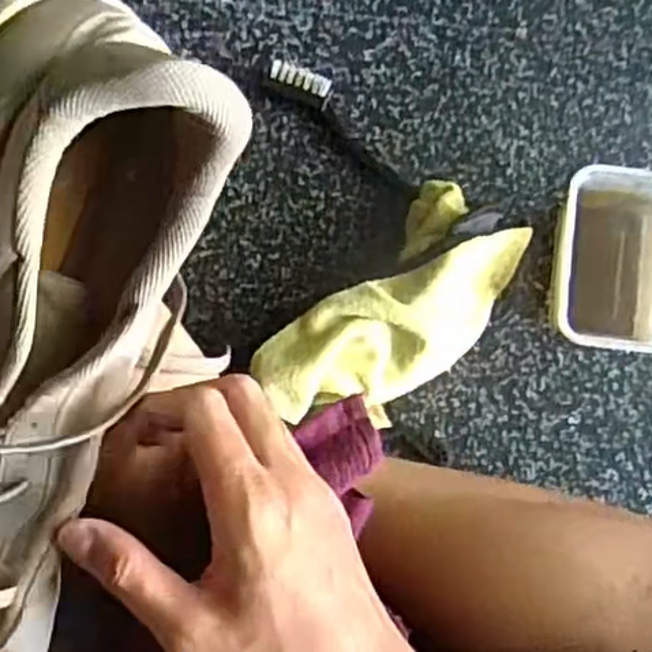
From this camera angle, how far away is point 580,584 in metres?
0.414

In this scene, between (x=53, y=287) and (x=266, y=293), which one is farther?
(x=266, y=293)

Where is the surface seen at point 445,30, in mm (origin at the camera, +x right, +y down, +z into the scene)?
(78, -193, 566)

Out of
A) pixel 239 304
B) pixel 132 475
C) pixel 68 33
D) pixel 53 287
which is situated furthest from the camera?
pixel 239 304

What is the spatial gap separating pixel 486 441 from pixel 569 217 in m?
0.149

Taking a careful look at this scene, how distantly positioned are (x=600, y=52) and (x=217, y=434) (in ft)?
1.316

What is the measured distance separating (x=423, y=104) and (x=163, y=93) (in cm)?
32.4

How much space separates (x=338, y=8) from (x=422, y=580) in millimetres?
361

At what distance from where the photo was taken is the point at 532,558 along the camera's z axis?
0.425 metres

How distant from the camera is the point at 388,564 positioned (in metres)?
0.458

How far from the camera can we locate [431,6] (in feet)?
1.861

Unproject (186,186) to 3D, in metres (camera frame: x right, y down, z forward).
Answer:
(-0.051, -0.051, 0.313)

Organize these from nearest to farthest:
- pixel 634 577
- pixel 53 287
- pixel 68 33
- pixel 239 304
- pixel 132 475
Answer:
pixel 68 33, pixel 53 287, pixel 132 475, pixel 634 577, pixel 239 304

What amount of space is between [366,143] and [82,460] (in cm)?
30.0

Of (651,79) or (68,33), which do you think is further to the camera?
(651,79)

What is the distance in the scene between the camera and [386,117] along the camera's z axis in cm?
55.9

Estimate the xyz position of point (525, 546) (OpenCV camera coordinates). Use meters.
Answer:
(0.101, 0.112, 0.429)

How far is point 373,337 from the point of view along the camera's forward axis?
0.488 m

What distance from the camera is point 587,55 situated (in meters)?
0.573

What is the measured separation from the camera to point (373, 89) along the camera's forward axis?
558 mm

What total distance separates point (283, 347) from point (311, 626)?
0.195m

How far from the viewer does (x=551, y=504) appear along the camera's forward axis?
1.479 feet
